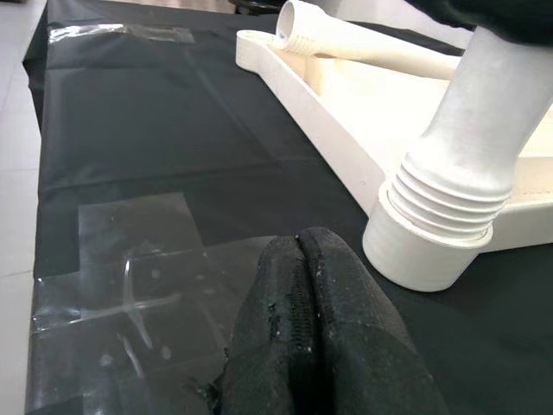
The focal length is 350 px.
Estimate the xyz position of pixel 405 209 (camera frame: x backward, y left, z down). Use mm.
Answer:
(-148, -53, -1)

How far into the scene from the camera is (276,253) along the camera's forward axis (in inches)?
2.98

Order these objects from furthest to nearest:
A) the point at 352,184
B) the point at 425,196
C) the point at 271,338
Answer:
the point at 352,184 → the point at 425,196 → the point at 271,338

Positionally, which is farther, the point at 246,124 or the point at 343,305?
the point at 246,124

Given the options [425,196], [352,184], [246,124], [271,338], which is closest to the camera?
[271,338]

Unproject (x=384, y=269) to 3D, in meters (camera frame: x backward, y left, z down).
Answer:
(-0.167, -0.050, 0.028)

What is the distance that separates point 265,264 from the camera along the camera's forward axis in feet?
0.242

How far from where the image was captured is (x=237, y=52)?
0.321 metres

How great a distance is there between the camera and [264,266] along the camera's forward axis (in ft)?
0.240

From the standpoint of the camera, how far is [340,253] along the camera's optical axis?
75 millimetres

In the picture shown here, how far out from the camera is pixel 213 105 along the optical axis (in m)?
0.270

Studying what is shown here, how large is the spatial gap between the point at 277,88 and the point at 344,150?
0.332 ft

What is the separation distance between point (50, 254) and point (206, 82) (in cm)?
20.8

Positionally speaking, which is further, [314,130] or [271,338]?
[314,130]

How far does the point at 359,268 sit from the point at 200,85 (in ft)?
0.859

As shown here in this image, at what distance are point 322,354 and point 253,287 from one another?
0.019m

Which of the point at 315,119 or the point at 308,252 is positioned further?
the point at 315,119

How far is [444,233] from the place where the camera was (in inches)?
5.71

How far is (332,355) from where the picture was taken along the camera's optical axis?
0.059 meters

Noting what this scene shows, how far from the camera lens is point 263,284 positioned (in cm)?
6.8

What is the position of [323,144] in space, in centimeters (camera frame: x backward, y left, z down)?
(-23.4, -3.0, -4.4)
